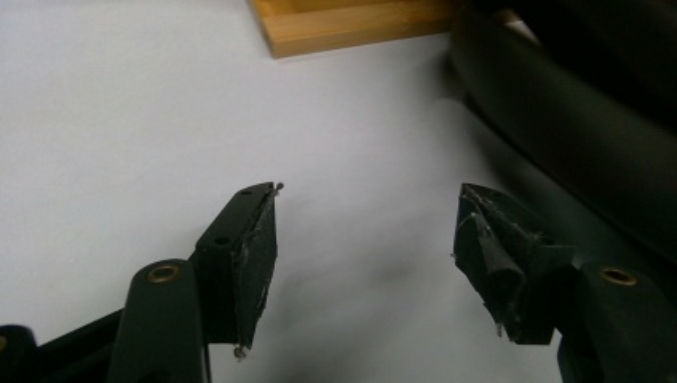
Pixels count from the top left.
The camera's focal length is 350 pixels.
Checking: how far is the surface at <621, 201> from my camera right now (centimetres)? Approx. 11 cm.
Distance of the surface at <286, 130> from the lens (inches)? Approx. 6 in.
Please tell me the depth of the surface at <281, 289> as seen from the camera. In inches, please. Approx. 5 in.
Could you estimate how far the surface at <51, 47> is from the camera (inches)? Approx. 6 in.
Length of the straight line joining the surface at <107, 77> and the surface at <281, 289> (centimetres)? Approx. 13 cm.
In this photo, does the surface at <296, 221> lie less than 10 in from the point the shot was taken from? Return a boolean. True
